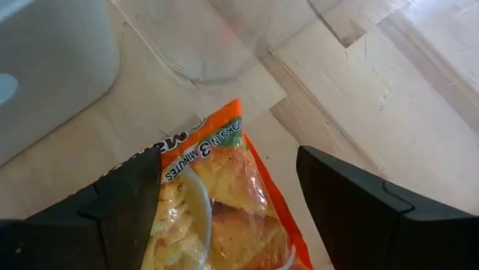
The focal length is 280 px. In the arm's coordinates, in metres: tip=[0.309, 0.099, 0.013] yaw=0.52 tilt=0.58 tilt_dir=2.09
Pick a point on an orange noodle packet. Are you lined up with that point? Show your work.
Orange noodle packet: at (213, 192)
Where the gripper would land: (236, 163)
Gap right in the image ~ -0.008 m
Gap up in the image ~ -0.010 m
Image right, in the arm's axes = (cos(yaw), sin(yaw)) = (cos(0.52), sin(0.52)) = (0.868, 0.497)
Image up, in the arm's axes = (-sin(yaw), cos(yaw)) = (-0.497, 0.868)
Move = gap right * image right + gap up * image up = -0.008 * (0.868, 0.497) + (-0.010) * (-0.497, 0.868) = (-0.002, -0.013) m
Target = tip + move = (0.309, 0.099) + (-0.002, -0.013) = (0.307, 0.086) m
Length of the move = sqrt((-0.002)**2 + (-0.013)**2) = 0.013 m
Lined up (within 0.02 m)? 0.013 < 0.02, so yes
